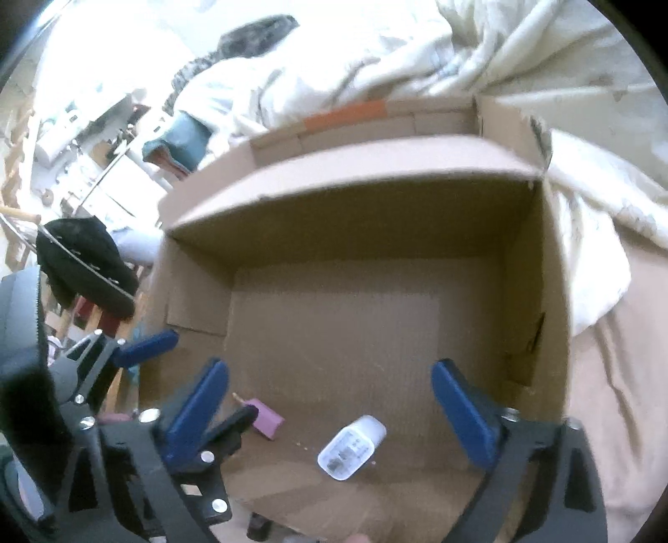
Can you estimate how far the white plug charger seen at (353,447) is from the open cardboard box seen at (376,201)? 15.7 cm
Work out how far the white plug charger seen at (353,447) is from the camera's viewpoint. 15.0 cm
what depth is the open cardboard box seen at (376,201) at 13.6 cm
